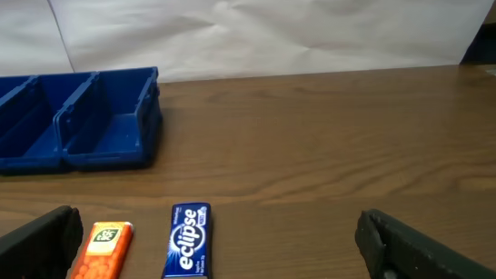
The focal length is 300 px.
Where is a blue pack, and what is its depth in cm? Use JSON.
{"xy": [188, 264], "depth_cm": 24.0}
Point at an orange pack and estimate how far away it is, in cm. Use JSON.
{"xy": [99, 264], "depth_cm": 25.2}
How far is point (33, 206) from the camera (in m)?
0.33
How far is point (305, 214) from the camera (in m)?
0.30
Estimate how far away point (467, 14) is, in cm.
55.6
